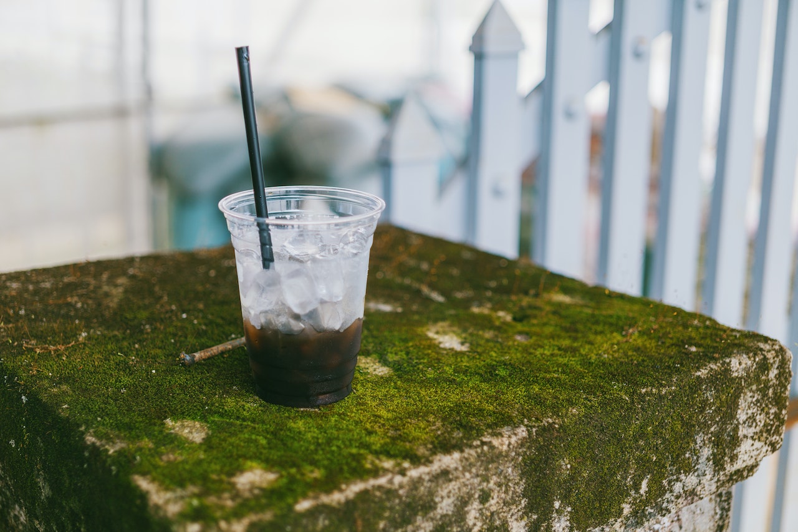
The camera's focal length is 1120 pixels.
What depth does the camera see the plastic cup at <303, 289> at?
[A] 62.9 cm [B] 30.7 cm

A

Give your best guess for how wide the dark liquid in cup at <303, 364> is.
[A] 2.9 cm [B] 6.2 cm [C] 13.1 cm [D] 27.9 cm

B

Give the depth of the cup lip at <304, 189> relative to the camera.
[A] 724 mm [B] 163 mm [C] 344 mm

A

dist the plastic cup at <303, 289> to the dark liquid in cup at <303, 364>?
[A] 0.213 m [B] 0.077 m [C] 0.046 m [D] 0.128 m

C

